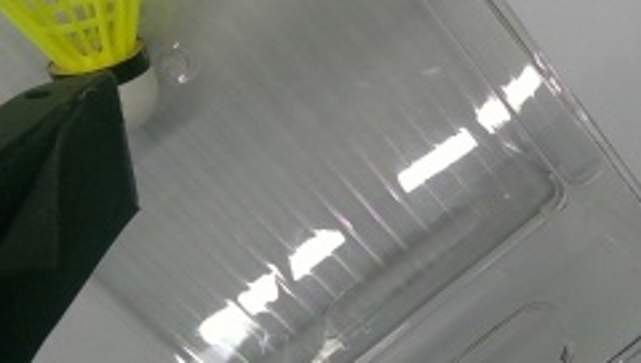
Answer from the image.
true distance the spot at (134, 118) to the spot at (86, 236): 10 cm
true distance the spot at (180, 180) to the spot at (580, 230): 15 cm
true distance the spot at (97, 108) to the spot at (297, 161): 12 cm
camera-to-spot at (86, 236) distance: 8 cm
